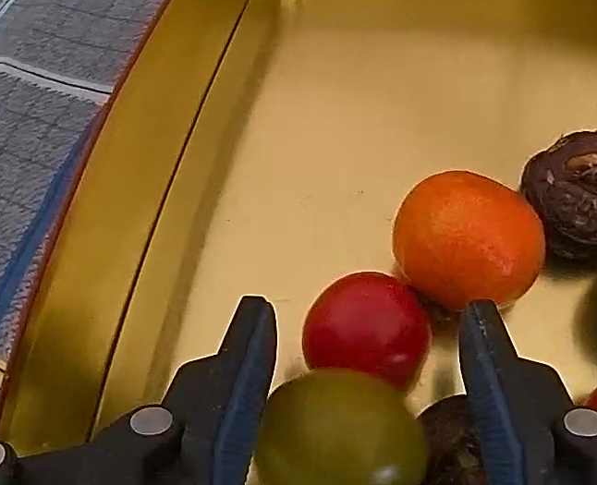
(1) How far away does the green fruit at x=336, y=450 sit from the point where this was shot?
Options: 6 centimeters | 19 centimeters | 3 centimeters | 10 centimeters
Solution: 10 centimeters
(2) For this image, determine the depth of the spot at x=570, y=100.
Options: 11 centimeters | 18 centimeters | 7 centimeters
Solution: 18 centimeters
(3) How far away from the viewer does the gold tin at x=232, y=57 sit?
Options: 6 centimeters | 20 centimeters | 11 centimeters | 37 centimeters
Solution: 20 centimeters
